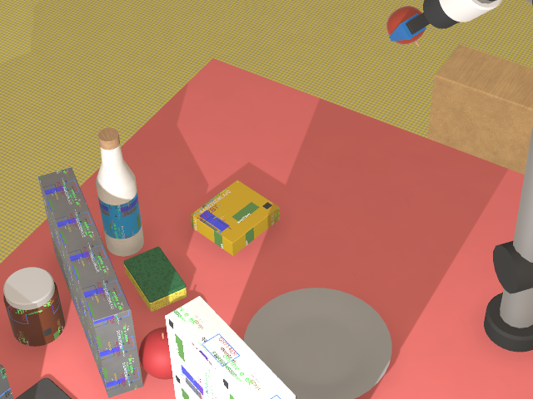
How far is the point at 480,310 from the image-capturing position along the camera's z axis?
5.560 ft

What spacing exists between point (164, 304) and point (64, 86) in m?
2.007

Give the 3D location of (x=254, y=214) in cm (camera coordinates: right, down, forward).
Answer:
(-1.9, 2.5, 180.2)

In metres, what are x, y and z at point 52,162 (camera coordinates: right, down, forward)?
(-0.629, -0.109, 3.332)

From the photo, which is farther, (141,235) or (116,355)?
(141,235)

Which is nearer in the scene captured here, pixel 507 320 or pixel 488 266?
pixel 507 320

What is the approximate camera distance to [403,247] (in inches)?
70.40

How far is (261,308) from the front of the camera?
5.515ft

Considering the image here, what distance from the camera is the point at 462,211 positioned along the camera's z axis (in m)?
1.842

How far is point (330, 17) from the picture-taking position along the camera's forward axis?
12.515 ft

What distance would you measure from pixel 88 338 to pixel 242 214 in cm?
33.0

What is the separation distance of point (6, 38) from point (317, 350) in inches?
96.10

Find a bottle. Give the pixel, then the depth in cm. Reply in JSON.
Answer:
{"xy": [118, 198], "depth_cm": 169.4}

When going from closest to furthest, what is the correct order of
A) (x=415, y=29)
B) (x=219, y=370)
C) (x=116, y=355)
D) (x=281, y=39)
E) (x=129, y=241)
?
(x=219, y=370) < (x=116, y=355) < (x=415, y=29) < (x=129, y=241) < (x=281, y=39)

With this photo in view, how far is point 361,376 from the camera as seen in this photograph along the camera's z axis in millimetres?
1600

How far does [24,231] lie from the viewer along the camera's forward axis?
3135mm

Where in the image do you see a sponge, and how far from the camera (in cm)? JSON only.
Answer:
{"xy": [155, 278], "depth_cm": 171.3}

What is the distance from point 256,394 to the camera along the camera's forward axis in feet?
4.123

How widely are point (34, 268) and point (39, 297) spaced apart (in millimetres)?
56
